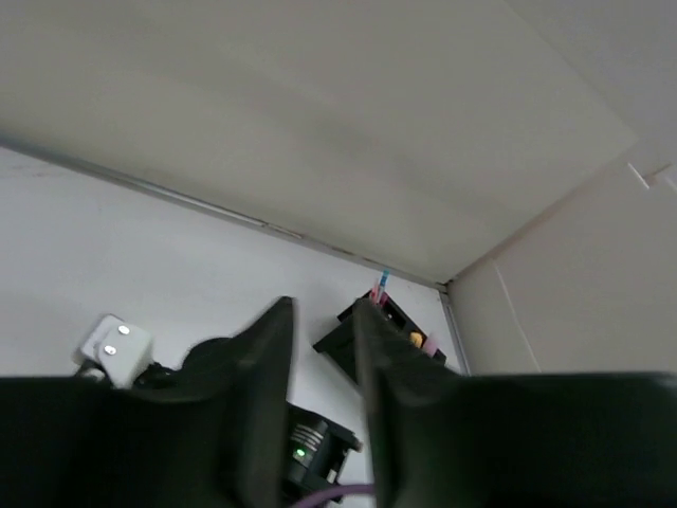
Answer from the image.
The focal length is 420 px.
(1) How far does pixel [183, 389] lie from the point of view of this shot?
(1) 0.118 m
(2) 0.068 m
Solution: (2) 0.068 m
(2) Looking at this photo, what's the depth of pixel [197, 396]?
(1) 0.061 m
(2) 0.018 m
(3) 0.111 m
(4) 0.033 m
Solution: (1) 0.061 m
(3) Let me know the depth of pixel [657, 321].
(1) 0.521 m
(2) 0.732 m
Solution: (2) 0.732 m
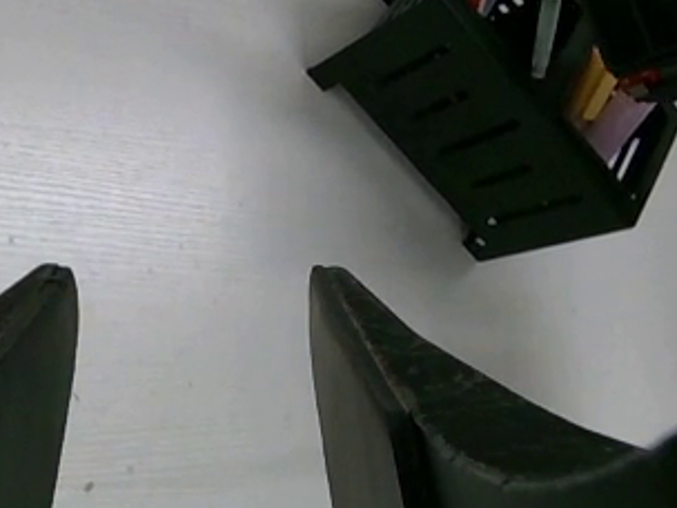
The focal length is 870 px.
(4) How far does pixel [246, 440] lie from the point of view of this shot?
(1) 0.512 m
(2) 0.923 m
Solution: (1) 0.512 m
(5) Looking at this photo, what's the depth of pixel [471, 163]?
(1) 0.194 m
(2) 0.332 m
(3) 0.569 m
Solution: (3) 0.569 m
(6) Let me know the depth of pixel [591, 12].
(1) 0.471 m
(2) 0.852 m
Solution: (1) 0.471 m
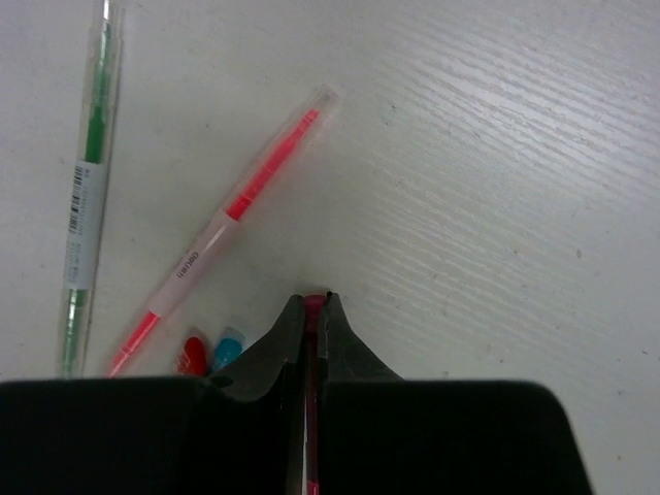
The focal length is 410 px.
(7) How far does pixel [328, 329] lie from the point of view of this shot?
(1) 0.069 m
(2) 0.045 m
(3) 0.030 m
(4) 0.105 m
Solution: (4) 0.105 m
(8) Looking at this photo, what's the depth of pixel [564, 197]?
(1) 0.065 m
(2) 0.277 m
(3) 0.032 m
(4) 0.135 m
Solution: (4) 0.135 m
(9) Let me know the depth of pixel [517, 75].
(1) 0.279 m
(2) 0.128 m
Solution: (2) 0.128 m
